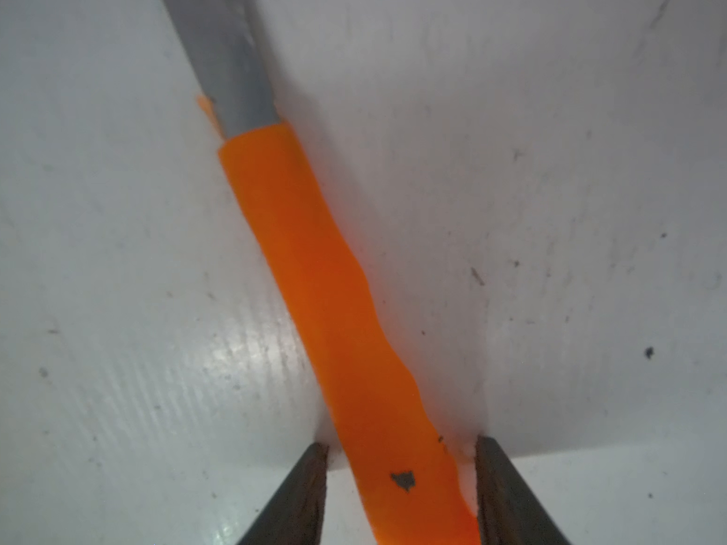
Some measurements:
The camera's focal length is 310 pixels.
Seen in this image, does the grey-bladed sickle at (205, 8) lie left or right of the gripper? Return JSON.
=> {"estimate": "left"}
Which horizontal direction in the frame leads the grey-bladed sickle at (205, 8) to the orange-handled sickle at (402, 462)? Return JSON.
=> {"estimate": "right"}
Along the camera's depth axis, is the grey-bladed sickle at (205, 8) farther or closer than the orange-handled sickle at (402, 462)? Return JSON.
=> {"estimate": "closer"}
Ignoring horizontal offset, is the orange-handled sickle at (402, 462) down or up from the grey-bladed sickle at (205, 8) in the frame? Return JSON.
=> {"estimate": "down"}
